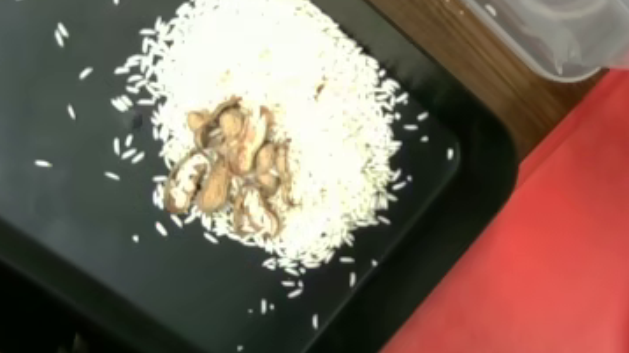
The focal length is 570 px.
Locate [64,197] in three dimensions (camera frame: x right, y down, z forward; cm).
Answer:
(-10.4, 0.9, 24.6)

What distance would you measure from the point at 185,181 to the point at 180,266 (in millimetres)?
39

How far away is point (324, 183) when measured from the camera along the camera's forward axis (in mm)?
242

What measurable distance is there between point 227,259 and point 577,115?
170mm

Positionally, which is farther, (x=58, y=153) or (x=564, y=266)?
(x=564, y=266)

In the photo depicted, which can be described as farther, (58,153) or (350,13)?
(58,153)

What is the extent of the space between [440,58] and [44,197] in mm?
178

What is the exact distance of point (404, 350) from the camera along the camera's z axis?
0.27m

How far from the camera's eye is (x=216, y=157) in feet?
0.78

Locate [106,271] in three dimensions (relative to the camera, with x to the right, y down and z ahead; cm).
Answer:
(-8.9, 4.1, 25.2)

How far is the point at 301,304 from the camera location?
0.856 ft

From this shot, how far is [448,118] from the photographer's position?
0.25m

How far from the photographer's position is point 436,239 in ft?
0.80

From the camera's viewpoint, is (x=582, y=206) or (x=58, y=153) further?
(x=582, y=206)

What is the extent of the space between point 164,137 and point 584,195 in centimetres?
19.4

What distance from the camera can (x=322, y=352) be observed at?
259mm

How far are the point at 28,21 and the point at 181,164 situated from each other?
80 mm

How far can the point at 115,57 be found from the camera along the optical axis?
237 mm

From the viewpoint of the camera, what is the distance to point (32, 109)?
9.42 inches

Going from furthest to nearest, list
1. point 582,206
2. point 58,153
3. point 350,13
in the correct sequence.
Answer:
1. point 582,206
2. point 58,153
3. point 350,13

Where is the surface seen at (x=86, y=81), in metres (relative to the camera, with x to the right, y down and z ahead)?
(-0.091, -0.038, 0.239)

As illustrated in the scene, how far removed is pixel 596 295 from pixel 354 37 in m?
0.17

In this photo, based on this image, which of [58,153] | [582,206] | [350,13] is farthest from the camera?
[582,206]
